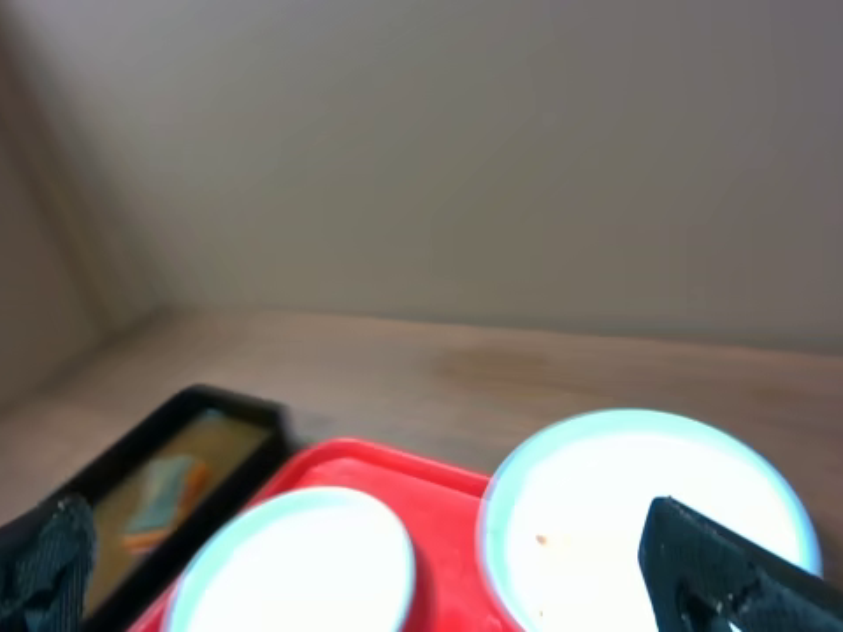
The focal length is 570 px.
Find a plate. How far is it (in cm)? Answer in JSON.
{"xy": [578, 481], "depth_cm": 41.2}
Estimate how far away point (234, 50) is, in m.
0.660
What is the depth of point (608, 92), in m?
0.478
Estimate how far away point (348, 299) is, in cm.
79.2
